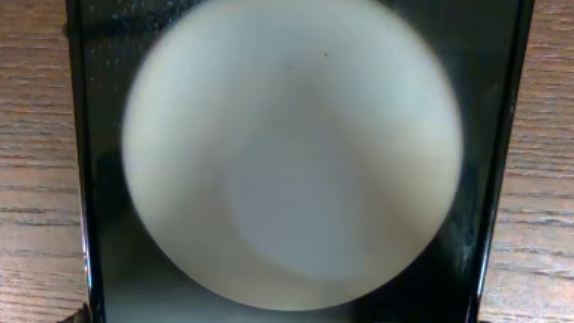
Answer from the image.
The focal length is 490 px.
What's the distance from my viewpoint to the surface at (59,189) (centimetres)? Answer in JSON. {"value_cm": 13.8}
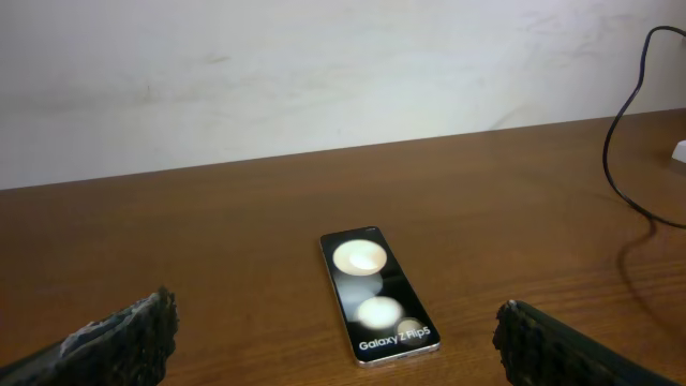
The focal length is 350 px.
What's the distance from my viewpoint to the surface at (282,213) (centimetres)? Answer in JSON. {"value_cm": 45.7}
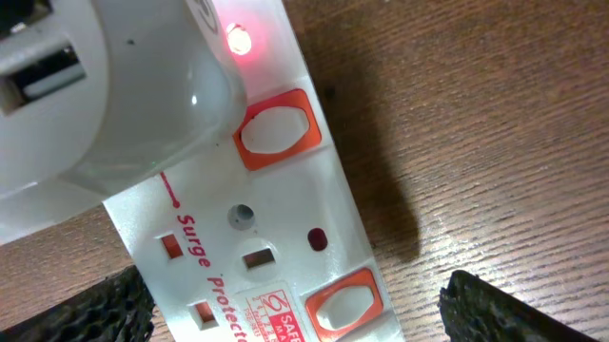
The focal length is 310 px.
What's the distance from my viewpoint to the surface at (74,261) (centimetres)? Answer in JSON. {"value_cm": 12.1}
